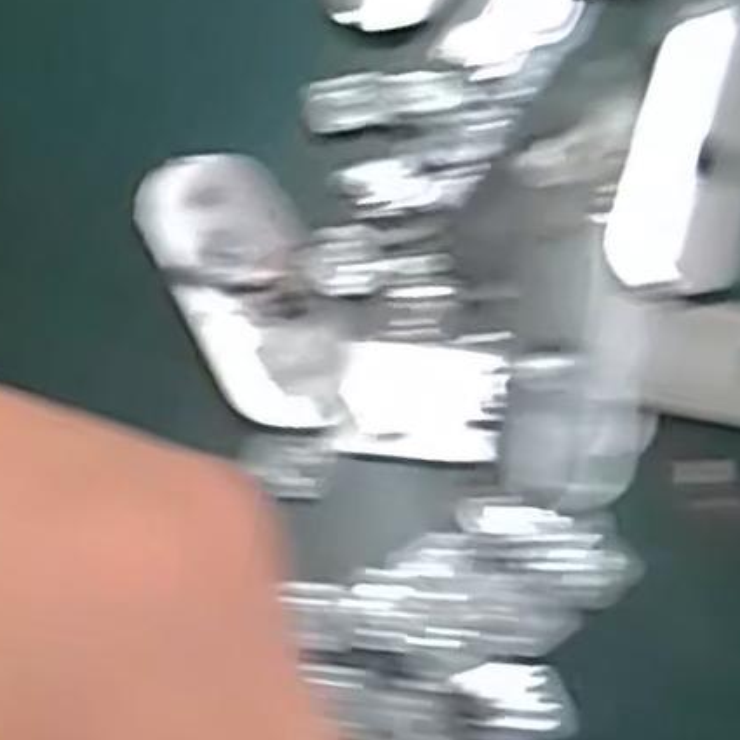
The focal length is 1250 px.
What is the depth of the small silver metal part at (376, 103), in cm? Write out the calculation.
Endpoints: (302, 111), (469, 90)
Real span ≈ 2.8 cm
Apparent span = sqrt((469 - 302)^2 + (111 - 90)^2) = 168 px
Distance = focal length * real span / apparent span = 1250 * 2.8 / 168 = 20.8 cm
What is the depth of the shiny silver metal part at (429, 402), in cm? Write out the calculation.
Endpoints: (341, 394), (503, 394)
Real span ≈ 2.5 cm
Apparent span = 503 - 341 = 162 px
Distance = focal length * real span / apparent span = 1250 * 2.5 / 162 = 19.3 cm
